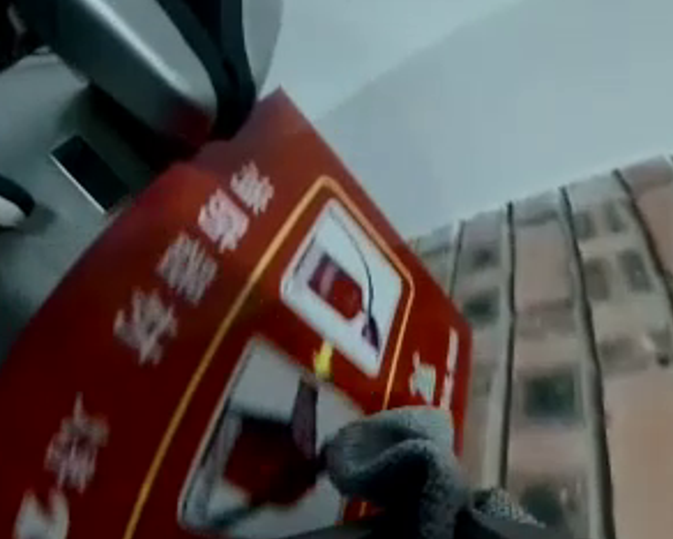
The distance from the camera to the grey cloth at (x=399, y=466) is 9.7cm.
The image puts the red fire extinguisher box at (x=137, y=374) at a depth of 9.0cm.
From the viewpoint of this photo, the spot at (x=388, y=123) is 37.6cm away.
Comparing the spot at (x=213, y=275) with the spot at (x=508, y=348), the nearer to the camera is the spot at (x=213, y=275).
From where the picture was taken, the spot at (x=252, y=321) is about 12.2cm away.
Along the viewing axis, the spot at (x=445, y=217) lies beyond the spot at (x=565, y=519) by 29.1cm.
The spot at (x=121, y=418) has a depth from the camera of 8.3cm.
